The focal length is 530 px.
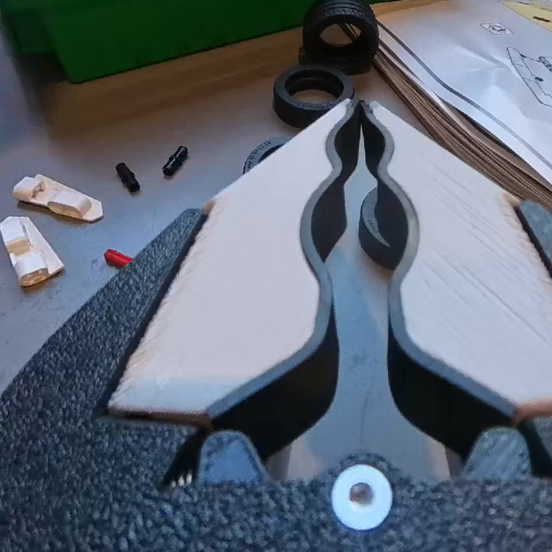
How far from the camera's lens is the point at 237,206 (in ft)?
0.323

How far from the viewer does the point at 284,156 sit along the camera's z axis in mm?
110

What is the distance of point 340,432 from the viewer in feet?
0.616

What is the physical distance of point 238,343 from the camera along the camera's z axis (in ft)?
0.252

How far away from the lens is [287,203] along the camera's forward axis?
9.8 centimetres

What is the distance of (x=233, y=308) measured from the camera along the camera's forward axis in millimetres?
81

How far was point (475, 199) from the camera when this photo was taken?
0.305ft

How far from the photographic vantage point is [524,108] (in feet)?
0.735
